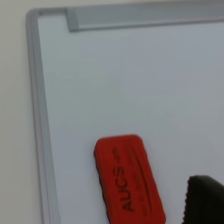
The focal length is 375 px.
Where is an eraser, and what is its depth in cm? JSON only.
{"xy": [129, 186], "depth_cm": 41.2}
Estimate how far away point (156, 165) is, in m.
0.450
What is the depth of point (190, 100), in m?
0.501
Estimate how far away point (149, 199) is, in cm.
40.1
